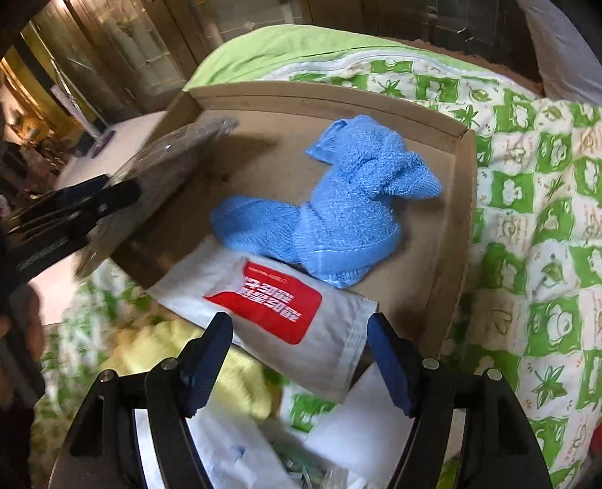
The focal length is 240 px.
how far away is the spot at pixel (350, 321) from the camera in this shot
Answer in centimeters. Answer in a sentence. In this image, the depth of the spot at pixel (350, 321) is roughly 13.5 cm.
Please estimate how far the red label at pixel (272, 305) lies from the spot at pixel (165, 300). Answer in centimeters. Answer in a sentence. The distance separating the red label at pixel (272, 305) and the spot at pixel (165, 300) is roughly 7.5 cm.
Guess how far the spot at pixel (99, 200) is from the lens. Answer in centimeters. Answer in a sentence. The depth at the spot at pixel (99, 200) is 11.0 cm.
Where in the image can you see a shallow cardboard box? (463, 208)
